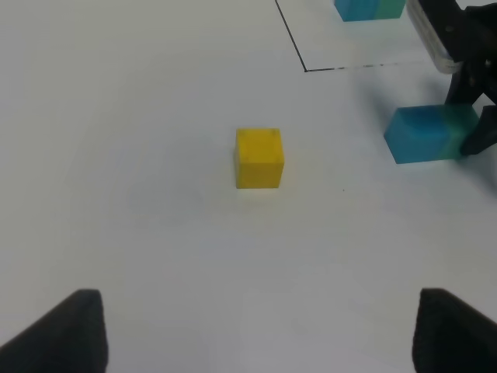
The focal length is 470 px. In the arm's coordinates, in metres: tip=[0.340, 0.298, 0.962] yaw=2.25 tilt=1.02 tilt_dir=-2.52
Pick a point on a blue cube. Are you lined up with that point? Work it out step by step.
Blue cube: pixel (423, 134)
Where the gripper would land, going straight down: below the picture
Error right in the picture ≈ 0.178 m
Error up in the picture ≈ 0.251 m
Picture right, in the arm's axes = (cos(yaw), sin(yaw)) = (cos(2.25), sin(2.25)) = (-0.628, 0.778)
Picture up, in the arm's axes = (-sin(yaw), cos(yaw)) = (-0.778, -0.628)
Move = error right × picture right + error up × picture up = 0.178 × (-0.628, 0.778) + 0.251 × (-0.778, -0.628) = (-0.307, -0.019) m
New position = tip + move = (0.340, 0.298) + (-0.307, -0.019) = (0.033, 0.279) m
Distance to move = √((-0.307)² + (-0.019)²) = 0.308 m
Lined up (within 0.02 m)? 0.308 ≥ 0.02, so no
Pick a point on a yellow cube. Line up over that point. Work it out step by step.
Yellow cube: pixel (259, 158)
Where the gripper would land, going straight down: below the picture
Error right in the picture ≈ 0.022 m
Error up in the picture ≈ 0.211 m
Picture right, in the arm's axes = (cos(yaw), sin(yaw)) = (cos(2.25), sin(2.25)) = (-0.628, 0.778)
Picture up, in the arm's axes = (-sin(yaw), cos(yaw)) = (-0.778, -0.628)
Move = error right × picture right + error up × picture up = 0.022 × (-0.628, 0.778) + 0.211 × (-0.778, -0.628) = (-0.178, -0.115) m
New position = tip + move = (0.340, 0.298) + (-0.178, -0.115) = (0.162, 0.183) m
Distance to move = √((-0.178)² + (-0.115)²) = 0.212 m
Lined up before the move (within 0.02 m)? 0.212 ≥ 0.02, so no
